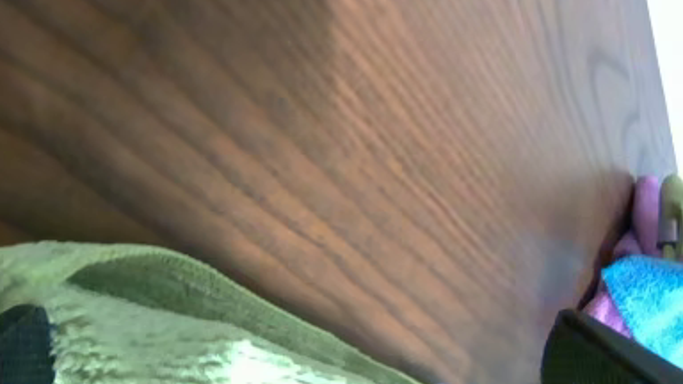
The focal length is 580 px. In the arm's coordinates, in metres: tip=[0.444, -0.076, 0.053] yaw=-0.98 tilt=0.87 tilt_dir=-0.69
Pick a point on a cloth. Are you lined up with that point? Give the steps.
Cloth: pixel (175, 326)
Where the gripper would land if lowered vertically: (100, 241)
Error right in the image ≈ 0.007 m
Error up in the image ≈ -0.018 m
Image right, in the arm's axes = (cos(yaw), sin(yaw)) = (cos(-0.98), sin(-0.98)) = (0.557, -0.830)
Image up, in the arm's axes = (-sin(yaw), cos(yaw)) = (0.830, 0.557)
Move = error right × image right + error up × image up = 0.007 × (0.557, -0.830) + (-0.018) × (0.830, 0.557) = (-0.011, -0.016) m
New position = tip + move = (0.444, -0.076) + (-0.011, -0.016) = (0.433, -0.092) m
Length of the move = √((-0.011)² + (-0.016)²) = 0.019 m
Lined up (within 0.02 m)? 0.019 < 0.02, so yes
